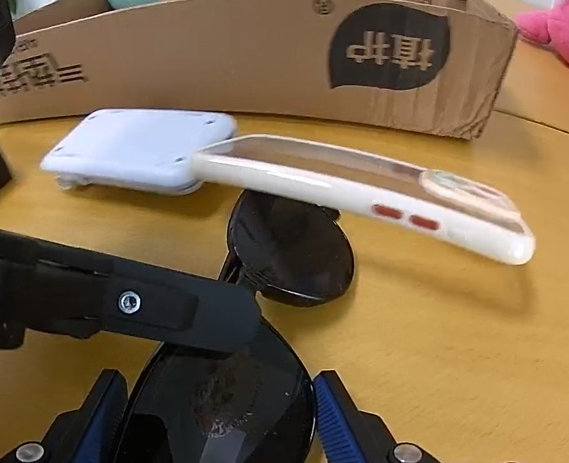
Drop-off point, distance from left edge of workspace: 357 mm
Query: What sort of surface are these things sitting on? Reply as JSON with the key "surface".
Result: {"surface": "wooden table"}
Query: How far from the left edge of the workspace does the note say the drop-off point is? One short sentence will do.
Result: The drop-off point is 357 mm from the left edge of the workspace.
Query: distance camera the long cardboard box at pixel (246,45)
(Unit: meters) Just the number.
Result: 0.203
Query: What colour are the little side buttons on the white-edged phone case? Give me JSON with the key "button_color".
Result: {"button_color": "red"}
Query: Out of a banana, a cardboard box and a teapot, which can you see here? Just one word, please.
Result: Box
